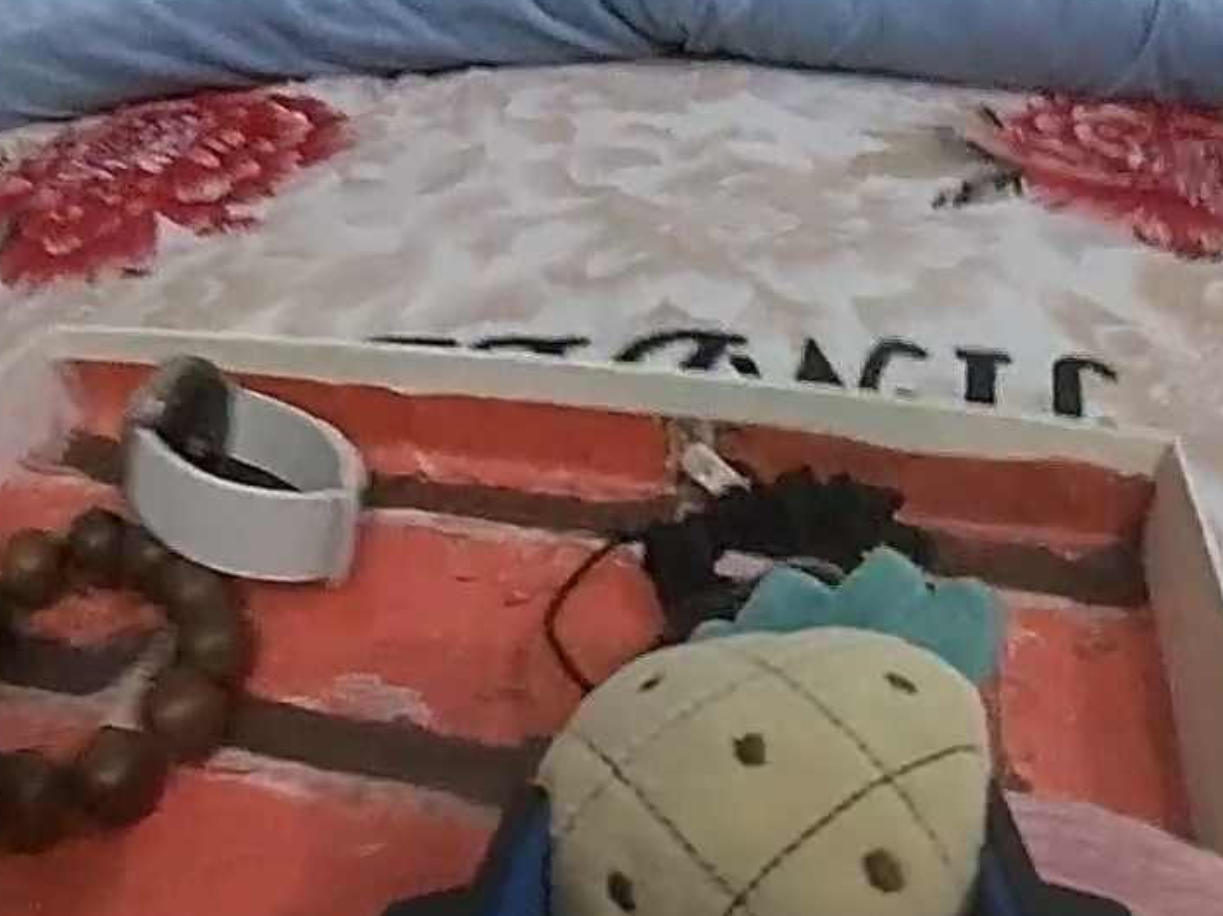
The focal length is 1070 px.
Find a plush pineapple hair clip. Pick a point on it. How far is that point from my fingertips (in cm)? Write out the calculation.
Where the fingertips would meet: pixel (757, 820), depth ≈ 12.9 cm
Plush pineapple hair clip: pixel (769, 799), depth ≈ 10.5 cm
Ahead = object depth - fingertip depth = 10.5 - 12.9 = -2.4 cm
Right of the fingertips ≈ 0.1 cm
Down from the fingertips ≈ -0.9 cm
Straight-line distance = √(ahead² + right² + down²) = √((-2.4)² + 0.1² + (-0.9)²) = 2.6 cm
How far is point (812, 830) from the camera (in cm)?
10.3
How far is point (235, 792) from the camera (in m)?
0.191
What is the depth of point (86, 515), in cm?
22.9
